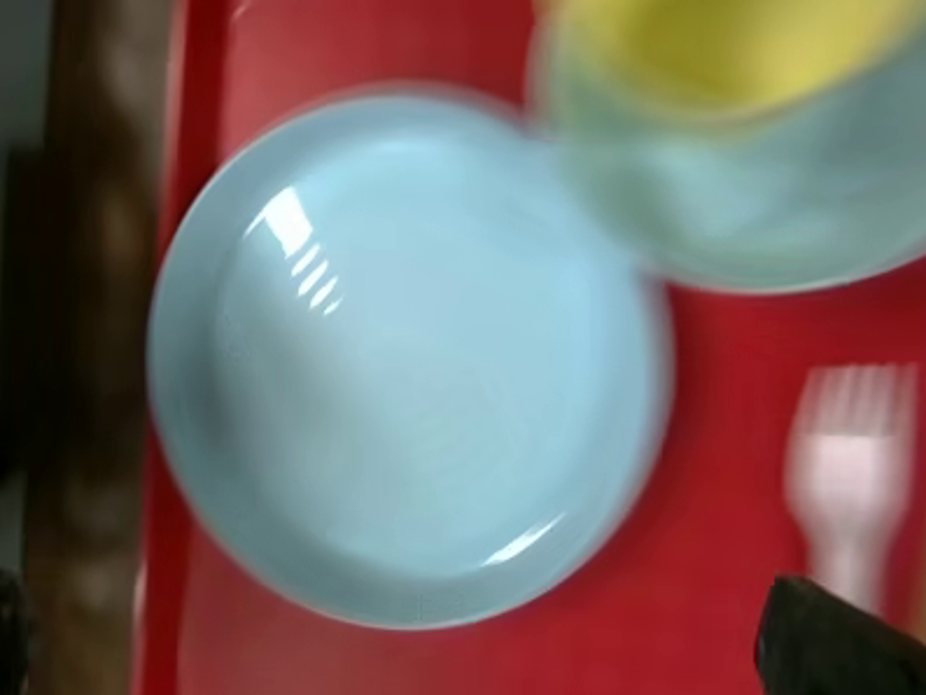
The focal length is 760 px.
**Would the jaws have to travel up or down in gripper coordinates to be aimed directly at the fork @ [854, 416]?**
down

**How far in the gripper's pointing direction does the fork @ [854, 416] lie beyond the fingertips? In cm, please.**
13.0 cm

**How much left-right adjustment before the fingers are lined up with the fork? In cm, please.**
right: 14.2 cm

